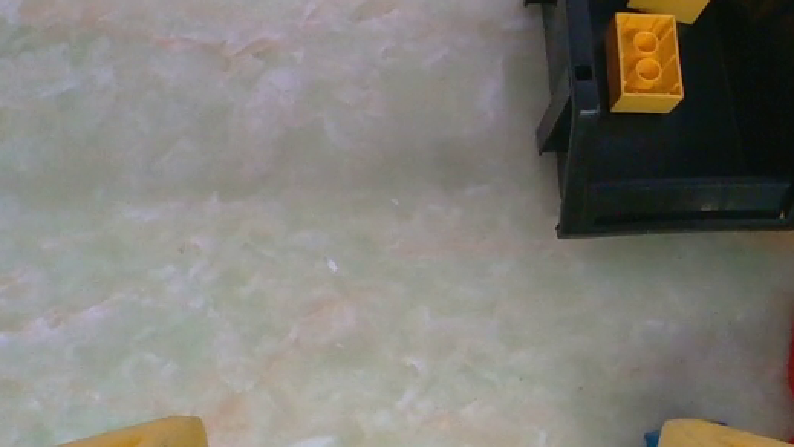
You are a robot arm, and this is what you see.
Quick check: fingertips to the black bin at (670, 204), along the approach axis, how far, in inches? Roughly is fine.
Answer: Roughly 7 in
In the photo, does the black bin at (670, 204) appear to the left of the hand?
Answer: No
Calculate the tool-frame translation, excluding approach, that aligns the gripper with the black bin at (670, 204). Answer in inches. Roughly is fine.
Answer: 4 in right; 2 in down
